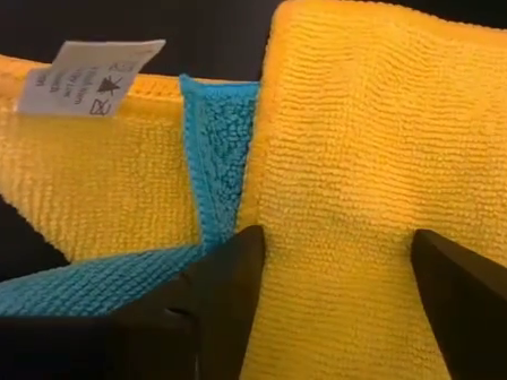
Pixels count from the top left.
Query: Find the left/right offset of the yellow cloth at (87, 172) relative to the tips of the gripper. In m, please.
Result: Just about 0.073 meters to the left.
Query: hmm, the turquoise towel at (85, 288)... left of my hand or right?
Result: My answer: left.
